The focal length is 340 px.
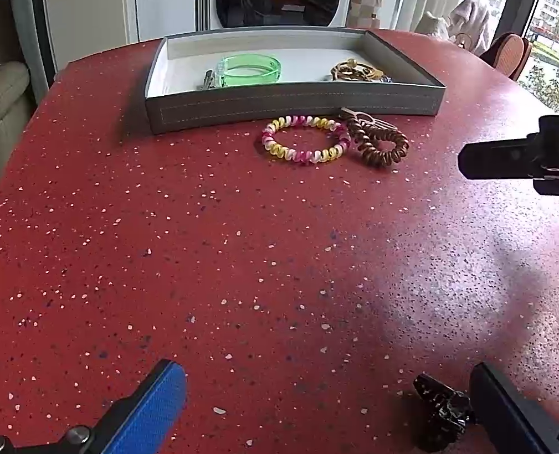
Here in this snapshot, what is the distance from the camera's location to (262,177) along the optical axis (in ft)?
0.804

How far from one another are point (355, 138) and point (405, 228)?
0.294ft

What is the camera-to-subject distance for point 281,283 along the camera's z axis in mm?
185

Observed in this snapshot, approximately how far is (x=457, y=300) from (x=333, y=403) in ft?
0.320

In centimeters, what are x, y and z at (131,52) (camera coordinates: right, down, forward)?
(-24.3, -28.1, 46.1)

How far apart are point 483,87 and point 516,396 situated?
0.514 meters

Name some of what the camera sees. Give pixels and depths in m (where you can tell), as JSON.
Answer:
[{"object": "brown coil hair tie", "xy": [379, 143]}, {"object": "grey tray", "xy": [293, 101], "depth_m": 0.291}, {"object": "pink-yellow bead bracelet", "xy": [303, 141]}, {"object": "small black clip", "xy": [439, 412], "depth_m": 0.117}]

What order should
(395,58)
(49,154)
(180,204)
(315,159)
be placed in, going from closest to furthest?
1. (180,204)
2. (315,159)
3. (49,154)
4. (395,58)

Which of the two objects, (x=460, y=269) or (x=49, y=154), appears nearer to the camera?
(x=460, y=269)

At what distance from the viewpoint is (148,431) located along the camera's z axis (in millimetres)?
80

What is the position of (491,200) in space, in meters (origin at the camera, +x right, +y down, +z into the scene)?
(0.172, -0.026, 0.242)

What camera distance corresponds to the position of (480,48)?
34.38 inches

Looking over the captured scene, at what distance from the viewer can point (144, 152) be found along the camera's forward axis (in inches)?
10.52

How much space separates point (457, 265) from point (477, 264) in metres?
0.017

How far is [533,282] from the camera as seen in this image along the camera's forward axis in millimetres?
187

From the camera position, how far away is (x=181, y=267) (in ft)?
0.627

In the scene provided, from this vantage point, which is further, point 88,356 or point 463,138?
point 463,138

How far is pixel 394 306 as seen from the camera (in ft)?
0.575
